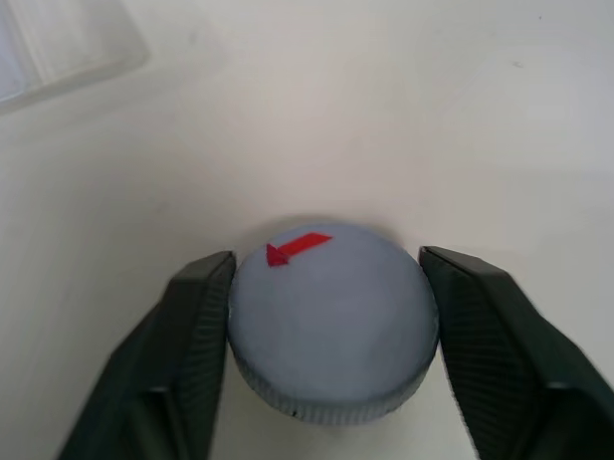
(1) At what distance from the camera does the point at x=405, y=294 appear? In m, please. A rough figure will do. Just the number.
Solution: 0.09
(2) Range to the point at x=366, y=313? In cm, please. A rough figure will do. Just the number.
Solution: 8
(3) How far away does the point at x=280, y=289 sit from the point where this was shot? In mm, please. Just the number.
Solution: 87
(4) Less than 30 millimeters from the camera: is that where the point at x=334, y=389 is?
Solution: no
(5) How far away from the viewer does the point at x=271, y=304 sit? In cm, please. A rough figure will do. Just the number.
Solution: 8
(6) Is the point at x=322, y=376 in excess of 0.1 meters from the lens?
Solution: no
